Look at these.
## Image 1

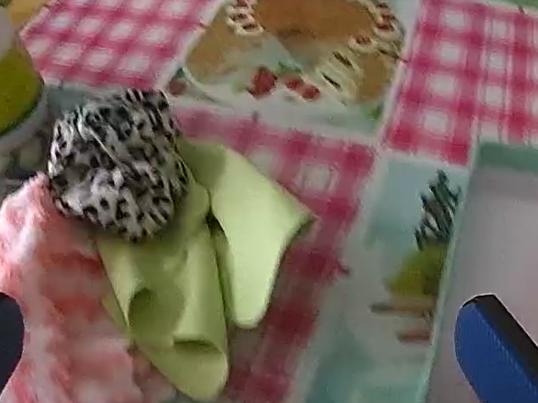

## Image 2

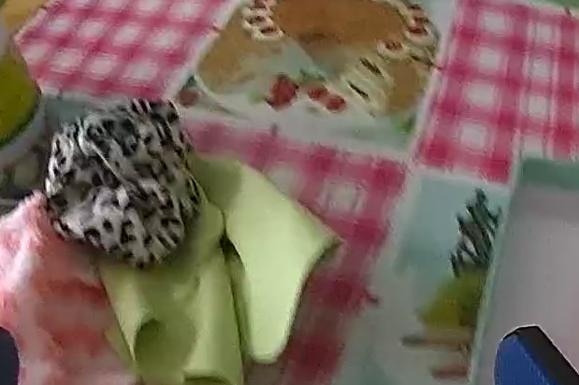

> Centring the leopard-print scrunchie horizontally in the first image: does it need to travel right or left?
Right
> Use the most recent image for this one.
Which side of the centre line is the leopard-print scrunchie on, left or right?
Left
